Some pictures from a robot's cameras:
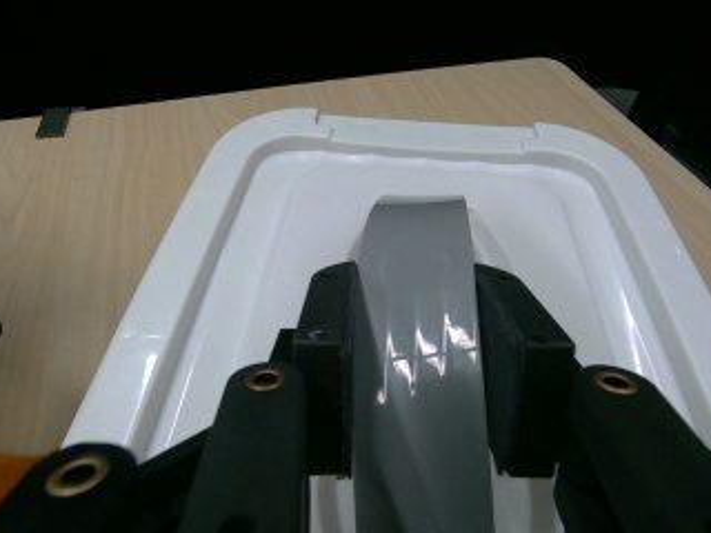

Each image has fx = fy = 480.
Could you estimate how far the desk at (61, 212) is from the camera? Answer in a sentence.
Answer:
From the viewpoint of this photo, the desk at (61, 212) is 0.356 m away.
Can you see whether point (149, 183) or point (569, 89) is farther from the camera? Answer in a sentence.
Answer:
As for point (149, 183) and point (569, 89), the farther away is point (569, 89).
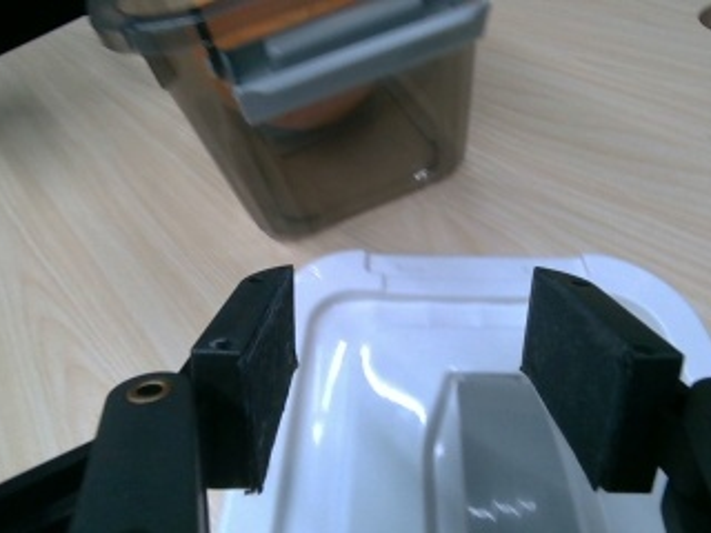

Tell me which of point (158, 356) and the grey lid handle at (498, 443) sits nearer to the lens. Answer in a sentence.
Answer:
Of the two, point (158, 356) and the grey lid handle at (498, 443), the one nearest the camera is the grey lid handle at (498, 443).
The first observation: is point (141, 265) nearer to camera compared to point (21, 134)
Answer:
Yes.
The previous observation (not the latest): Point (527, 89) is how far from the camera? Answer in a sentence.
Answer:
From where the picture was taken, point (527, 89) is about 0.489 m away.
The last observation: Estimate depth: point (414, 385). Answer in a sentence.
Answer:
Point (414, 385) lies at roughly 0.167 m from the camera.
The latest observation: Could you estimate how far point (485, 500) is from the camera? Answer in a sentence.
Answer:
Point (485, 500) sits 0.146 m from the camera.
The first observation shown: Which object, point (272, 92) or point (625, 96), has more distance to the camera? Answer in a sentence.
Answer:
Of the two, point (272, 92) and point (625, 96), the farther is point (625, 96).
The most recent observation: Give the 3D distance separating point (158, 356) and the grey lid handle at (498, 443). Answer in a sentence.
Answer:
The 3D distance between point (158, 356) and the grey lid handle at (498, 443) comes to 0.161 m.
